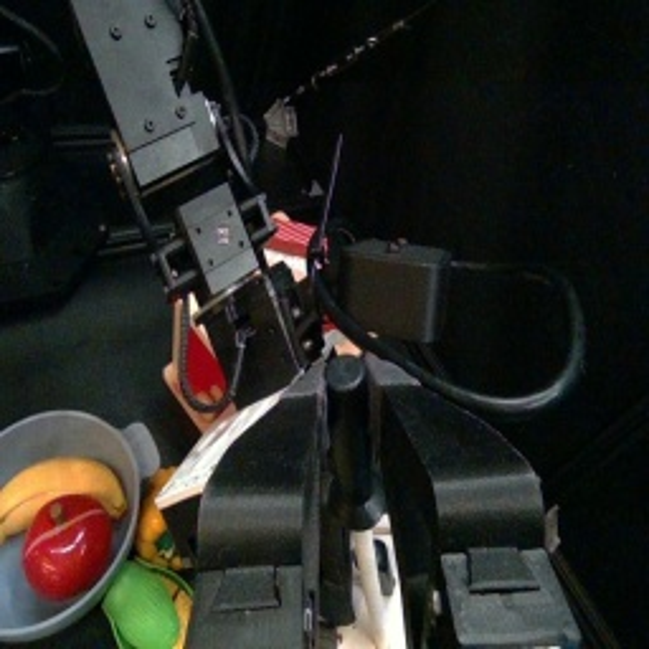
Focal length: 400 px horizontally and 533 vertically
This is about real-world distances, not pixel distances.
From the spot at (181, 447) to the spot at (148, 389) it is 2.3in.
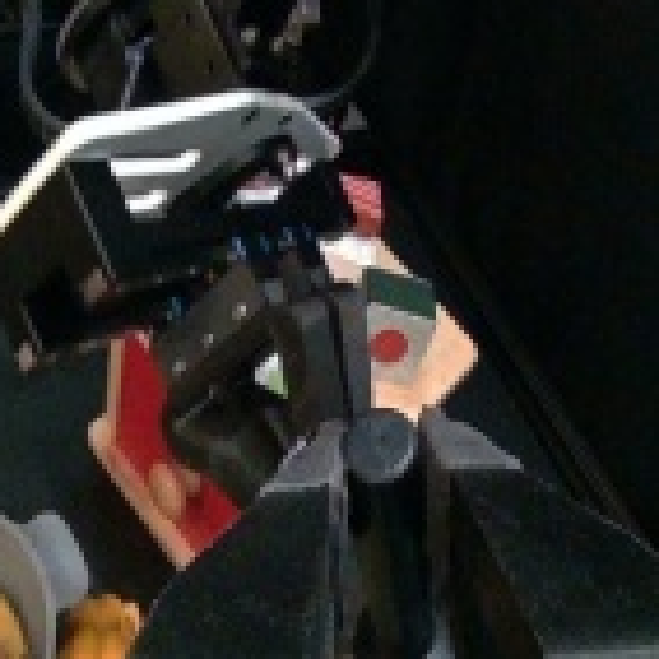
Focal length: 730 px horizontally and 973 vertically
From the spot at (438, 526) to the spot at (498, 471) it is 0.7in.
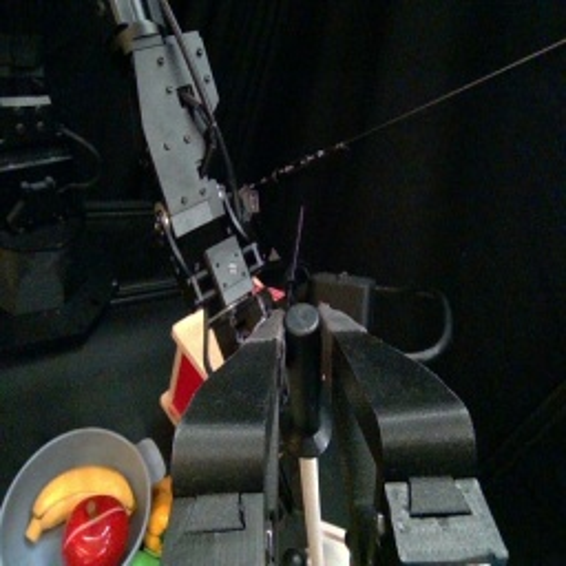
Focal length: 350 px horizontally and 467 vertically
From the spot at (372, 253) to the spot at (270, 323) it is 17.6in.
